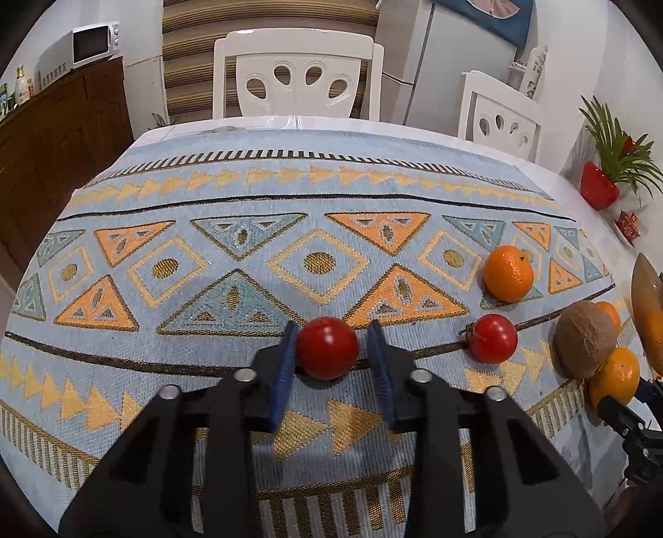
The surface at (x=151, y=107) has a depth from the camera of 111.6cm.
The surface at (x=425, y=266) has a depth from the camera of 16.7cm.
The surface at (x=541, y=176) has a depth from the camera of 43.4cm.
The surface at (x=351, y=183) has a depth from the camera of 21.1cm.
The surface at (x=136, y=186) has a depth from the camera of 18.5cm.
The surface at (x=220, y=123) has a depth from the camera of 33.8cm.
